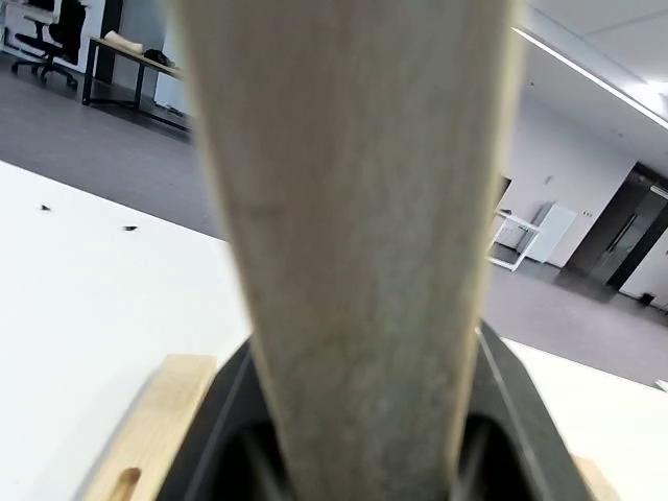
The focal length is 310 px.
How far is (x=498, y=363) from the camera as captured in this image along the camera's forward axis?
0.210 ft

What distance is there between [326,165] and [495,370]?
0.051 metres

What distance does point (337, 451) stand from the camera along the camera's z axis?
56mm

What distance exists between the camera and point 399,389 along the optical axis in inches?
1.95

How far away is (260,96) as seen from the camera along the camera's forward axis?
0.038 meters

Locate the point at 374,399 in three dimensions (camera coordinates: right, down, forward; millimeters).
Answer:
(5, 21, 50)

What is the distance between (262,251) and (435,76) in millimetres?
31

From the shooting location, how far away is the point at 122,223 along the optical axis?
41.7 centimetres

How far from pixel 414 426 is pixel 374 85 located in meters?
0.052

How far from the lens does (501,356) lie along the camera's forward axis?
6.6cm

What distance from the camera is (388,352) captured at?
0.047 metres

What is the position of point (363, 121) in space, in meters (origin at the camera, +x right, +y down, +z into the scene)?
(0.002, -0.018, 0.039)

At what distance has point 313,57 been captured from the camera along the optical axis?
3.7cm

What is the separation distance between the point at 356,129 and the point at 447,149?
0.039 feet

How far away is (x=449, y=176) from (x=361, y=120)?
14 mm

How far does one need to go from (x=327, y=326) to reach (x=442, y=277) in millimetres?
18

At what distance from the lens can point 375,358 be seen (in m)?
0.047

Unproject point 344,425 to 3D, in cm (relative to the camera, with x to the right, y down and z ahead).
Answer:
(0.0, 2.7, 5.3)
